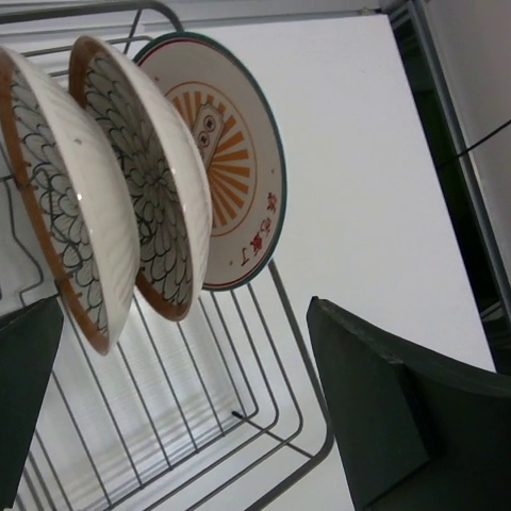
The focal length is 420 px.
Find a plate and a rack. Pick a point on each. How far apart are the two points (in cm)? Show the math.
Plate: pixel (219, 100), depth ≈ 30.3 cm
Rack: pixel (202, 412), depth ≈ 42.8 cm
Difference across the image ≈ 27.5 cm
Depth difference = 42.8 - 30.3 = 12.5 cm
Straight-line distance = sqrt(difference across the image^2 + depth difference^2) = sqrt(27.5^2 + 12.5^2) = 30.2 cm
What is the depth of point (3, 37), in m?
0.39
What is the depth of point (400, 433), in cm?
8.0
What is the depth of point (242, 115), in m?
0.29
